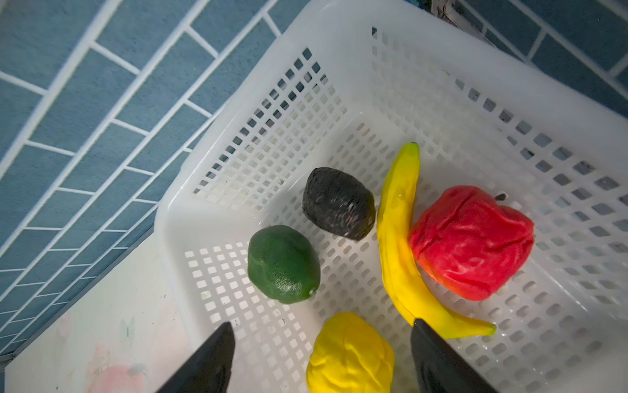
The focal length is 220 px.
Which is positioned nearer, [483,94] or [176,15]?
[483,94]

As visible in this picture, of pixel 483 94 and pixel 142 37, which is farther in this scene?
pixel 142 37

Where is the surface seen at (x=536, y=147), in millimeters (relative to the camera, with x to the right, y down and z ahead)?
(123, -28, 122)

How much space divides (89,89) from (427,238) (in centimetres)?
31.3

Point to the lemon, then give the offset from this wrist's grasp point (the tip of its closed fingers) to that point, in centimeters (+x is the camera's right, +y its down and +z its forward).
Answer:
(350, 350), offset (2.6, 5.2, 6.9)

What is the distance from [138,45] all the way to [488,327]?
0.361 metres

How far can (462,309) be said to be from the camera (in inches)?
7.43

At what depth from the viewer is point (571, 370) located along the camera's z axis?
15.9cm

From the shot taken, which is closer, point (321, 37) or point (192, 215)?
point (321, 37)

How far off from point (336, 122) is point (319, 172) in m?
0.075

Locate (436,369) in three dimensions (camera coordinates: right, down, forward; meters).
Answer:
(0.040, 0.052, 0.073)

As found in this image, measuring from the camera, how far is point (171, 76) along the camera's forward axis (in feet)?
0.727

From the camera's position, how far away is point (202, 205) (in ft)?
0.733

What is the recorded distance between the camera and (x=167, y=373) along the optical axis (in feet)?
1.054

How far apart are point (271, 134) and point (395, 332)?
0.685ft

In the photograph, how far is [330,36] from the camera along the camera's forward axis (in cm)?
17.3

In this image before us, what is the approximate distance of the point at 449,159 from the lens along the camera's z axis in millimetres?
193

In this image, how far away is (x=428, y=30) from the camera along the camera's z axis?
0.430 feet
